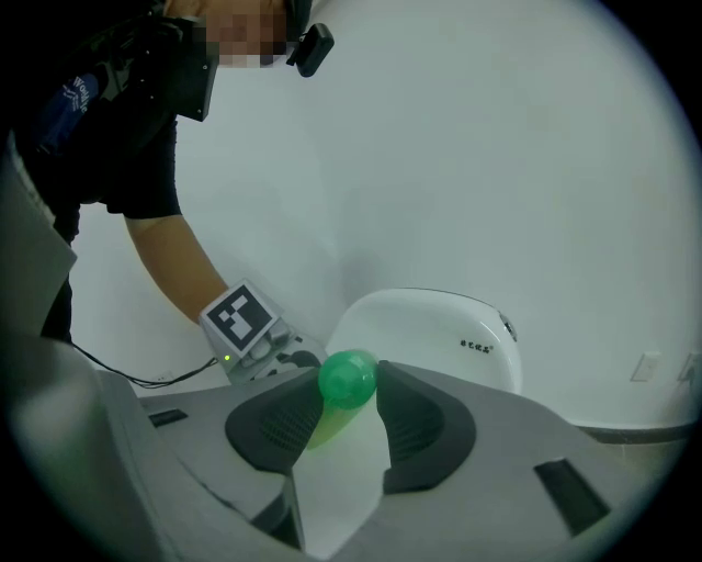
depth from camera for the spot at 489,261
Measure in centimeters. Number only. 44.1
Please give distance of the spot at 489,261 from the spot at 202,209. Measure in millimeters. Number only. 1138
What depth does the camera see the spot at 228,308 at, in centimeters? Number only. 14.9
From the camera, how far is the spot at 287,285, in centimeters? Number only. 83.2
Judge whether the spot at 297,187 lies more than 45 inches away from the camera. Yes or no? no
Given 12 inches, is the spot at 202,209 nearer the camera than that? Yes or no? no
